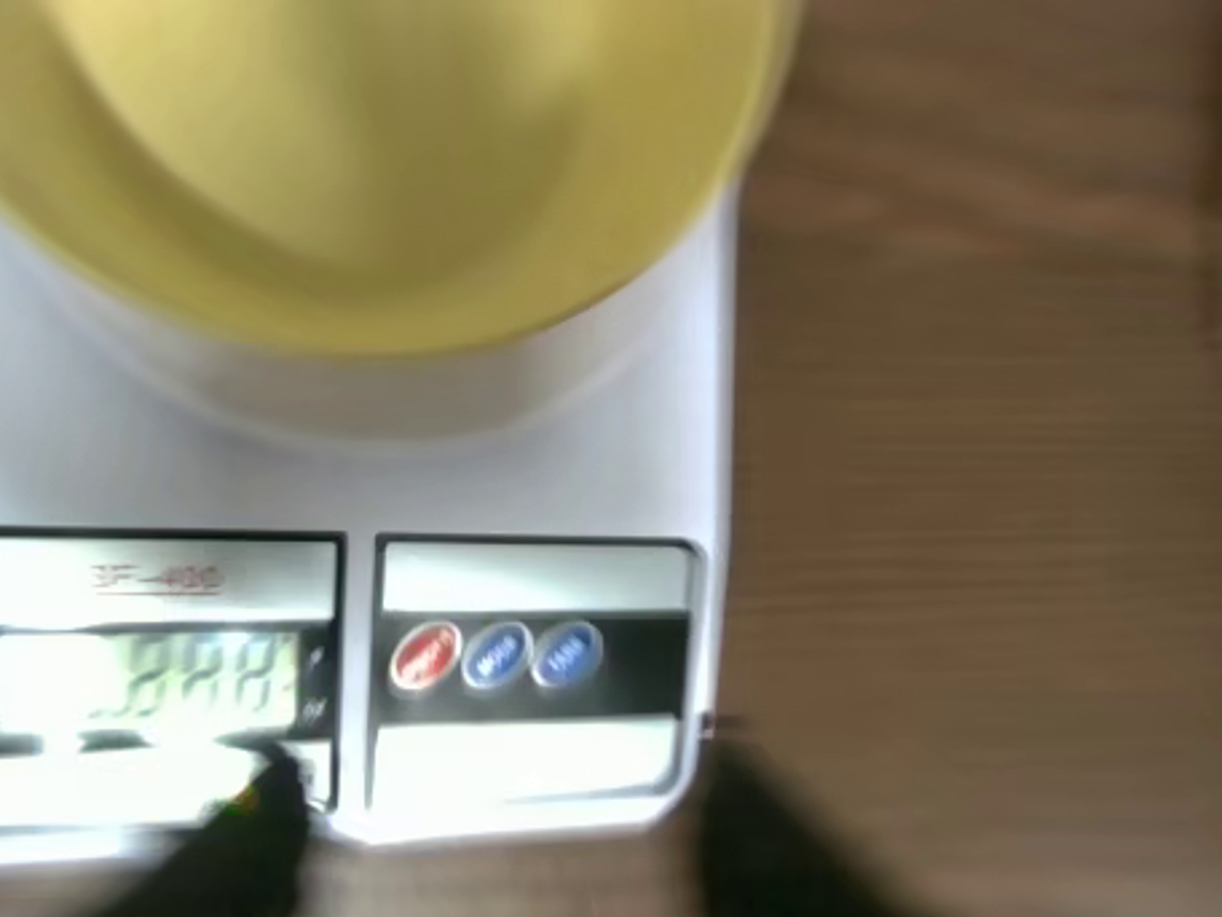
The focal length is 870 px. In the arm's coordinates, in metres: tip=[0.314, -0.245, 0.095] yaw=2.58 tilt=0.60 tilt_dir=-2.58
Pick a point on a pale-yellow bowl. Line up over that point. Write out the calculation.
Pale-yellow bowl: at (352, 175)
Going straight down, the gripper lands at: (394, 684)
Error right in the picture ≈ -0.012 m
Error up in the picture ≈ 0.089 m
Picture right, in the arm's axes = (cos(yaw), sin(yaw)) = (cos(2.58), sin(2.58)) = (-0.846, 0.533)
Picture up, in the arm's axes = (-sin(yaw), cos(yaw)) = (-0.533, -0.846)
Move = error right · picture right + error up · picture up = -0.012 · (-0.846, 0.533) + 0.089 · (-0.533, -0.846) = (-0.037, -0.082) m
New position = tip + move = (0.314, -0.245) + (-0.037, -0.082) = (0.277, -0.327) m
Distance to move = √((-0.037)² + (-0.082)²) = 0.090 m
Already lined up (within 0.02 m)? 0.090 ≥ 0.02, so no
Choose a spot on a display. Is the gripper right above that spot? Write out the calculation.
Display: at (172, 685)
Going straight down, the gripper lands at: (394, 684)
Error right in the picture ≈ -0.041 m
Error up in the picture ≈ 0.001 m
Picture right, in the arm's axes = (cos(yaw), sin(yaw)) = (cos(2.58), sin(2.58)) = (-0.846, 0.533)
Picture up, in the arm's axes = (-sin(yaw), cos(yaw)) = (-0.533, -0.846)
Move = error right · picture right + error up · picture up = -0.041 · (-0.846, 0.533) + 0.001 · (-0.533, -0.846) = (0.034, -0.023) m
New position = tip + move = (0.314, -0.245) + (0.034, -0.023) = (0.348, -0.268) m
Distance to move = √(0.034² + (-0.023)²) = 0.041 m
Lined up (within 0.02 m)? 0.041 ≥ 0.02, so no
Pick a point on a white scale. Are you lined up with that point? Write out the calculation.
White scale: at (387, 575)
Going straight down, the gripper lands at: (394, 684)
Error right in the picture ≈ -0.003 m
Error up in the picture ≈ 0.021 m
Picture right, in the arm's axes = (cos(yaw), sin(yaw)) = (cos(2.58), sin(2.58)) = (-0.846, 0.533)
Picture up, in the arm's axes = (-sin(yaw), cos(yaw)) = (-0.533, -0.846)
Move = error right · picture right + error up · picture up = -0.003 · (-0.846, 0.533) + 0.021 · (-0.533, -0.846) = (-0.009, -0.019) m
New position = tip + move = (0.314, -0.245) + (-0.009, -0.019) = (0.305, -0.264) m
Distance to move = √((-0.009)² + (-0.019)²) = 0.021 m
Lined up (within 0.02 m)? 0.021 ≥ 0.02, so no
